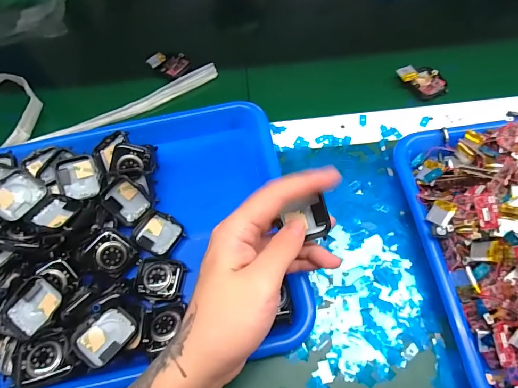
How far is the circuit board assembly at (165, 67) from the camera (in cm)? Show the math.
Endpoints: (145, 62), (190, 64)
True size ≈ 5.8 cm
Apparent size = sqrt((190 - 145)^2 + (64 - 62)^2) = 45 px
Focal length ≈ 350 px
Distance = focal length * true size / apparent size = 350 * 5.8 / 45 = 45.1 cm
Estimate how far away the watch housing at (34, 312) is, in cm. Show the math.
Endpoints: (50, 283), (8, 335)
True size ≈ 5.5 cm
Apparent size = sqrt((50 - 8)^2 + (335 - 283)^2) = 67 px
Distance = focal length * true size / apparent size = 350 * 5.5 / 67 = 28.7 cm
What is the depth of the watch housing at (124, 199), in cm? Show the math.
Endpoints: (110, 183), (143, 216)
True size ≈ 4.5 cm
Apparent size = sqrt((143 - 110)^2 + (216 - 183)^2) = 47 px
Distance = focal length * true size / apparent size = 350 * 4.5 / 47 = 33.5 cm
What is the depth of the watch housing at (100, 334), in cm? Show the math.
Endpoints: (125, 311), (80, 359)
True size ≈ 5.2 cm
Apparent size = sqrt((125 - 80)^2 + (359 - 311)^2) = 66 px
Distance = focal length * true size / apparent size = 350 * 5.2 / 66 = 27.6 cm
